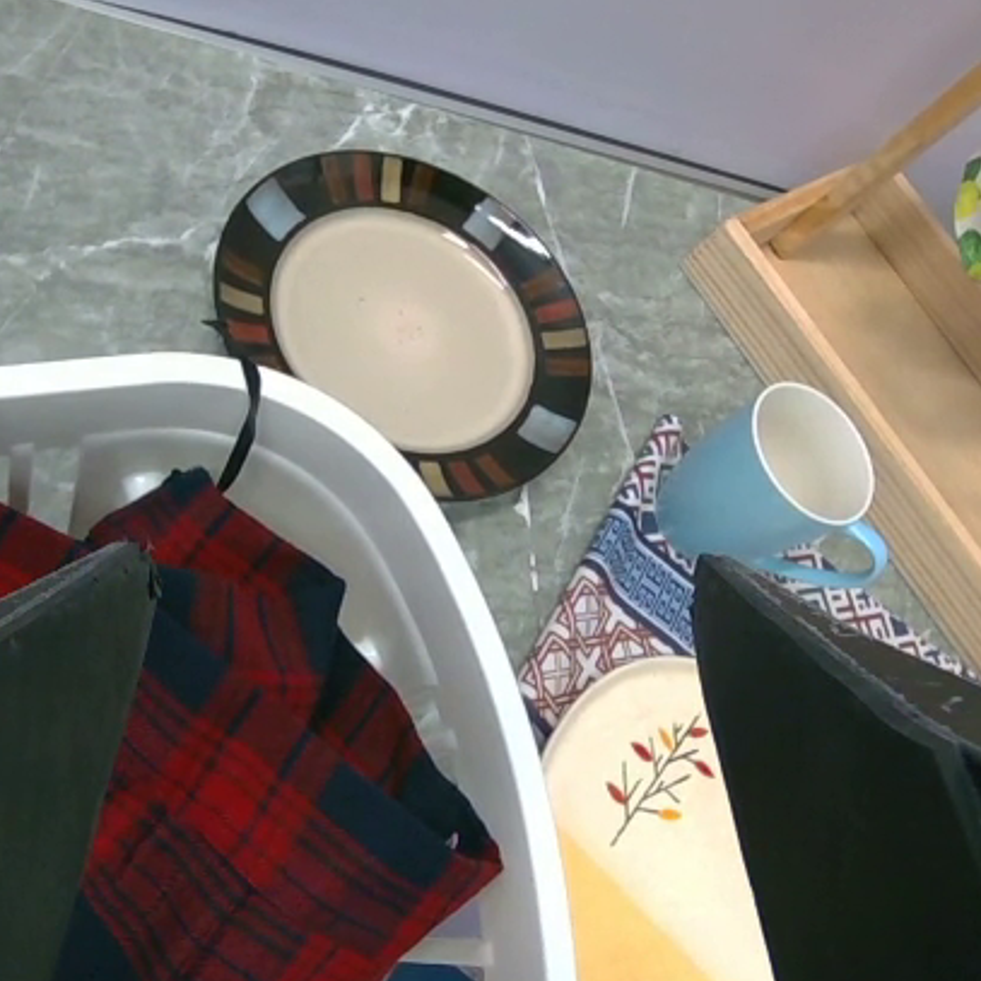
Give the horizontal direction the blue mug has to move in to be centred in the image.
Left.
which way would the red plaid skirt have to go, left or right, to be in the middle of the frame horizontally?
Right.
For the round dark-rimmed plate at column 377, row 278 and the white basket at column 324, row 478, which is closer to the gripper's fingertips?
The white basket.
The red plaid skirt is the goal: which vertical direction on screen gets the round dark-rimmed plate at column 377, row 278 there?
Down.
